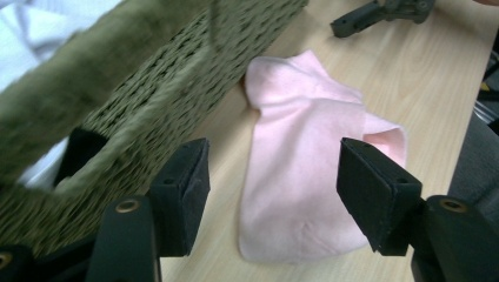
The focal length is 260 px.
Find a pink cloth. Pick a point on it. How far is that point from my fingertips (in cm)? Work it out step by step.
Where the fingertips would meet: at (271, 158), depth ≈ 11.4 cm
Pink cloth: at (298, 228), depth ≈ 17.3 cm
Ahead = object depth - fingertip depth = 17.3 - 11.4 = 5.9 cm
Right of the fingertips ≈ 2.3 cm
Down from the fingertips ≈ 5.2 cm
Total distance = √(ahead² + right² + down²) = √(5.9² + 2.3² + 5.2²) = 8.2 cm
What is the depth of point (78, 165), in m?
0.135
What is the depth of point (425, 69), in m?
0.249
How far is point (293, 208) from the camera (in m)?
0.177
